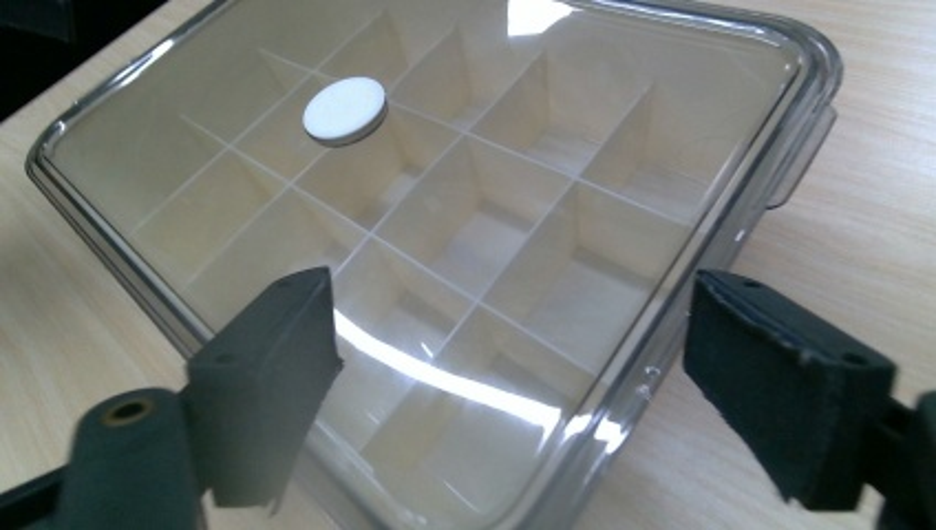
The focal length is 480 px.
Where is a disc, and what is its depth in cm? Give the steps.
Location: (345, 109)
Edge pixels: (306, 132), (385, 92)
Apparent span = sqrt((385 - 306)**2 + (132 - 92)**2) = 89 px
Actual span ~ 3.5 cm
Distance from the camera = focal length * actual span / apparent span = 480 * 3.5 / 89 = 18.9 cm
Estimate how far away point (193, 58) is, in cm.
26.8
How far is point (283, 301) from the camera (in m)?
0.081
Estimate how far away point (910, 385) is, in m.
0.168
